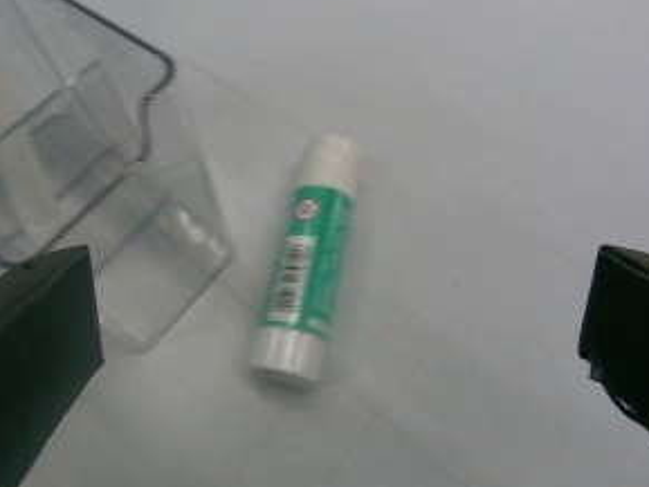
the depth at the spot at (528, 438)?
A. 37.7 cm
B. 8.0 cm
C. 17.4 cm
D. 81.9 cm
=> C
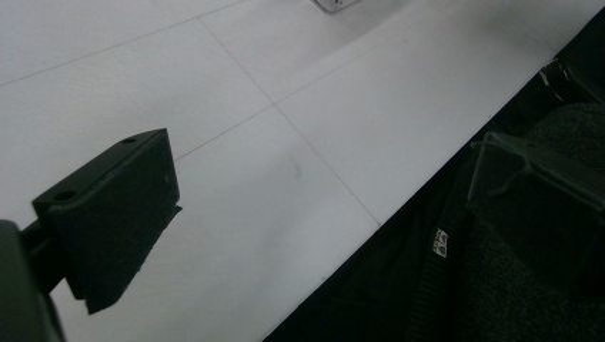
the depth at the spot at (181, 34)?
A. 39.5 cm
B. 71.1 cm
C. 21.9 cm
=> C
